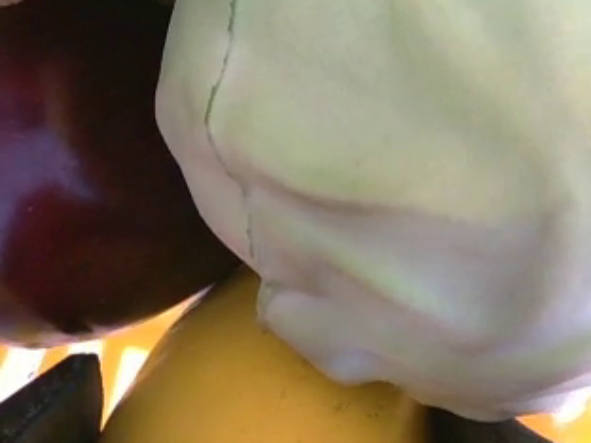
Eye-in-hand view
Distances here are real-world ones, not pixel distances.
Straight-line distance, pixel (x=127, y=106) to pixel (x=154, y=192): 0.6 inches.
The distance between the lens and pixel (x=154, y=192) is 4.9 inches.
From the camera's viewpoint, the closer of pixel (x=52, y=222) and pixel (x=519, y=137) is pixel (x=519, y=137).
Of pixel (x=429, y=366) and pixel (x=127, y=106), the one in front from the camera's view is pixel (x=429, y=366).
